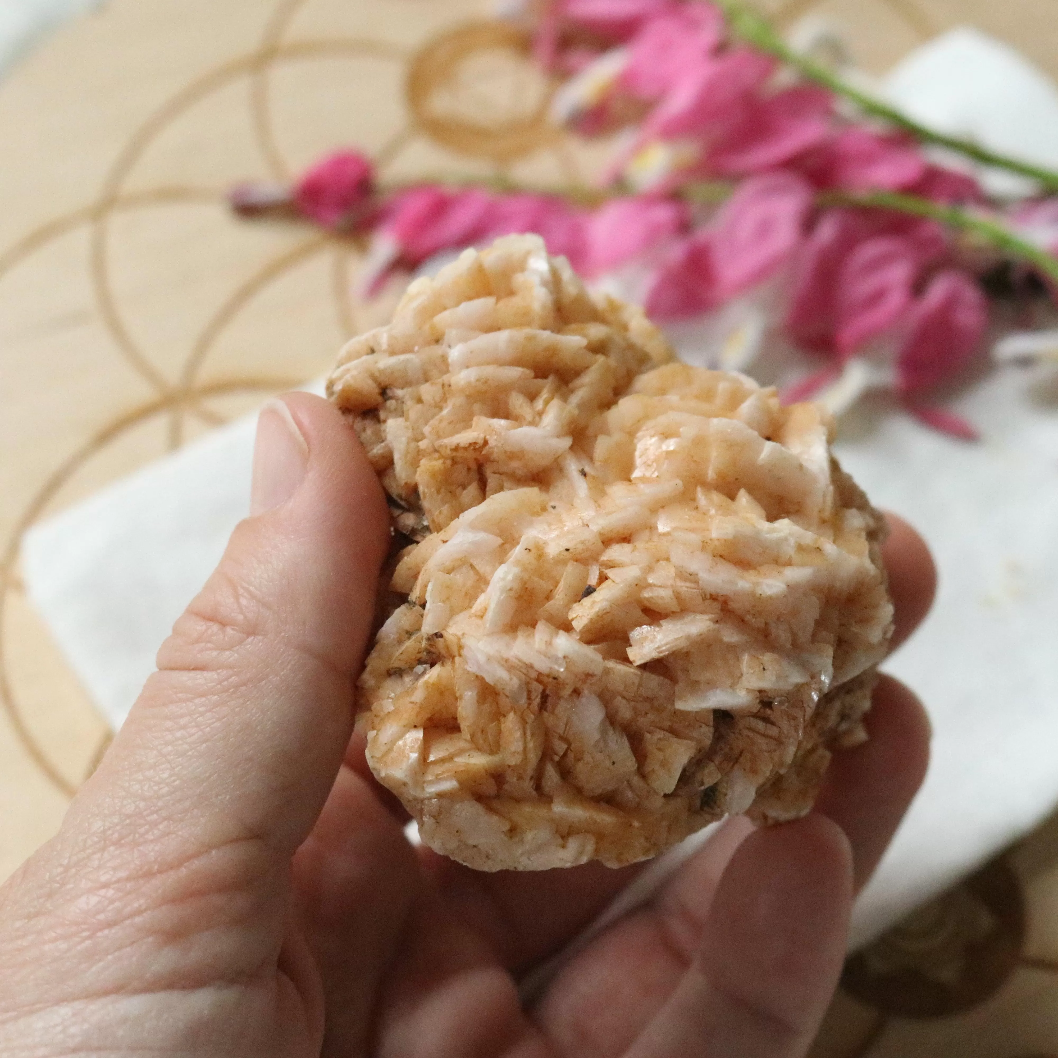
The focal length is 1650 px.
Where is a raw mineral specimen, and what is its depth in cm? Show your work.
Pixel: (599, 575)
Edges: (461, 257), (705, 823)
Apparent span = √((705 − 461)² + (823 − 257)²) = 616 px
Actual span ≈ 8.5 cm
Distance from the camera = focal length × actual span / apparent span = 1650 × 8.5 / 616 = 22.8 cm
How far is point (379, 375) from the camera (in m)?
0.24
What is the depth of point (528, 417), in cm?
23.5
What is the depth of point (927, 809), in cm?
31.7
